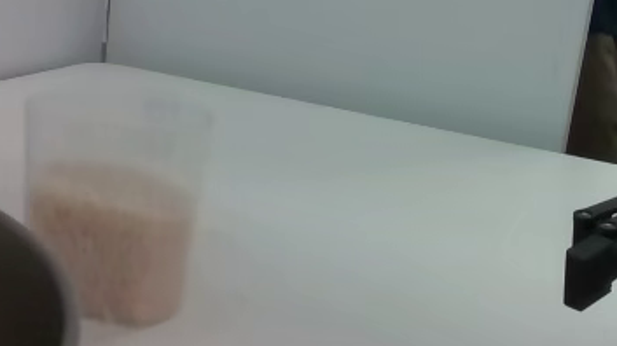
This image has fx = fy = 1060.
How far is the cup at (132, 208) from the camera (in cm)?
37.0
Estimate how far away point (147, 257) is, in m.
0.385
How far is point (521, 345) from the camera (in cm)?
43.2
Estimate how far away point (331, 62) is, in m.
0.848
